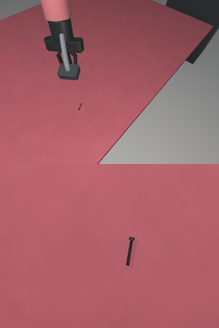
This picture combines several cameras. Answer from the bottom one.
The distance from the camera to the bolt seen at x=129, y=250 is 25cm.
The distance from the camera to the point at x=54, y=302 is 27cm.
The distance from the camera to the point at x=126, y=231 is 26cm.
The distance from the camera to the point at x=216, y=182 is 25cm.
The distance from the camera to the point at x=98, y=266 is 26cm.
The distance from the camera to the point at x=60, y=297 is 27cm.
